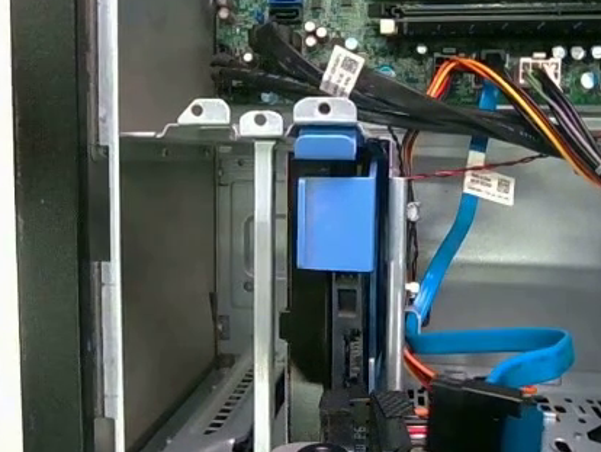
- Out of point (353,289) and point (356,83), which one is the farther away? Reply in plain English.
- I think point (356,83).
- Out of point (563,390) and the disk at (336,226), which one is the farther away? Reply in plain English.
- I think point (563,390).
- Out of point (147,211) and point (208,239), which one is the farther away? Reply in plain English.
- I think point (208,239).
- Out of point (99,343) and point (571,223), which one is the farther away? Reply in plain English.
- I think point (571,223).
